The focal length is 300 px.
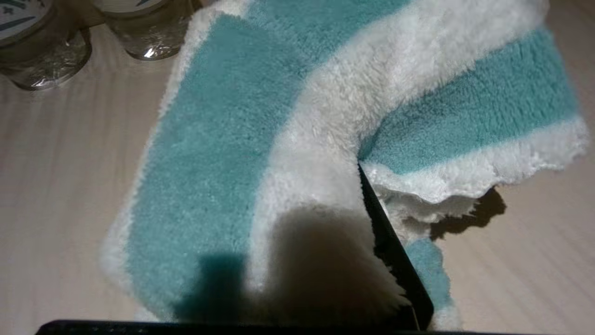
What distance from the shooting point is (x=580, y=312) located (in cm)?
12.2

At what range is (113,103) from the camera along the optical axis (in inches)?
8.42

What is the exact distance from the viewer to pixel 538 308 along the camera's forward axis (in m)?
0.124

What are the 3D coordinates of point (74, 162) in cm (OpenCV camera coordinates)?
(-14.2, -0.6, 19.0)

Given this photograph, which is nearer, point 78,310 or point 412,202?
point 412,202

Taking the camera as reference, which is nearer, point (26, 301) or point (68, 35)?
point (26, 301)

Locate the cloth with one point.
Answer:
(287, 139)

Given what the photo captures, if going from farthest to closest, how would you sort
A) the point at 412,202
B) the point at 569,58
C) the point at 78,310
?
the point at 569,58 > the point at 78,310 > the point at 412,202

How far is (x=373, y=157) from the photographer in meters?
0.106

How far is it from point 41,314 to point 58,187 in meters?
0.074

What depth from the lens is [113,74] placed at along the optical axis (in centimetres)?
23.0

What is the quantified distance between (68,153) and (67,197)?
0.114 feet

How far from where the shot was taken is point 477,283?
131mm

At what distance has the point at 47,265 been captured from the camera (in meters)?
0.157

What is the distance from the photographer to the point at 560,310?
12.3cm

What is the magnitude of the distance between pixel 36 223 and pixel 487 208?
24.5 centimetres

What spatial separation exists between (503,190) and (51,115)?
11.52 inches

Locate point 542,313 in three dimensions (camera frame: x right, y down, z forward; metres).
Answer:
(0.101, 0.059, 0.123)
